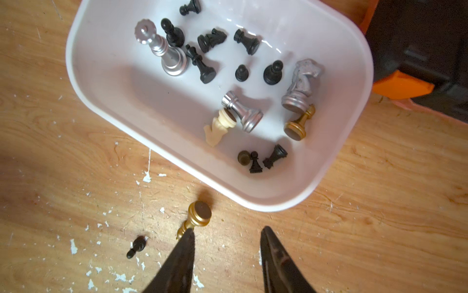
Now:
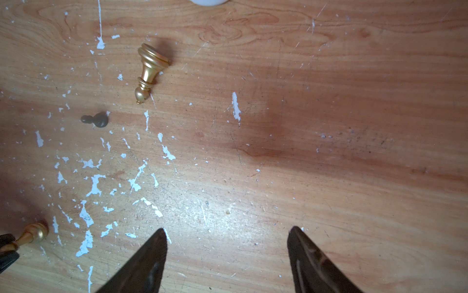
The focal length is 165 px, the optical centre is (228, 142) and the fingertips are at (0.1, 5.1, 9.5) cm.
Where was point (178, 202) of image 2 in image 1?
out of view
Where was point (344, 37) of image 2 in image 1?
[352, 220]
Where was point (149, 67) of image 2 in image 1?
[195, 224]
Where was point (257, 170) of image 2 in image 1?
out of view
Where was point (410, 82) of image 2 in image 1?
[395, 264]
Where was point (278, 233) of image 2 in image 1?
out of view
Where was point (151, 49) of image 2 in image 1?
[197, 214]
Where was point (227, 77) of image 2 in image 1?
[257, 231]
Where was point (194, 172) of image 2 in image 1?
out of view
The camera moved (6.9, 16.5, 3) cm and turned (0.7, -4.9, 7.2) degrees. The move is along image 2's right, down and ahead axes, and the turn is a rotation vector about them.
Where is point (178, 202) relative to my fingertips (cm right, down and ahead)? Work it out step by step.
Match in image 1: out of view, so can't triangulate
Depth ≈ 18.8 cm
Right of the camera ≈ -5.7 cm
Down from the camera ≈ 6.3 cm
From the fingertips = (right, down, depth) - fingertips = (-5.7, 6.3, 18.8) - (0.1, 5.1, 9.5) = (-5.8, 1.2, 9.3) cm
Would closing now pinch that exact spot? no
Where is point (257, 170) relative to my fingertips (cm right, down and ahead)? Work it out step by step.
Match in image 1: out of view, so can't triangulate
Depth ≈ 17.4 cm
Right of the camera ≈ 3.0 cm
Down from the camera ≈ 2.7 cm
From the fingertips = (right, down, depth) - fingertips = (3.0, 2.7, 17.4) - (0.1, 5.1, 9.5) = (2.9, -2.4, 7.9) cm
Would closing now pinch that exact spot? no
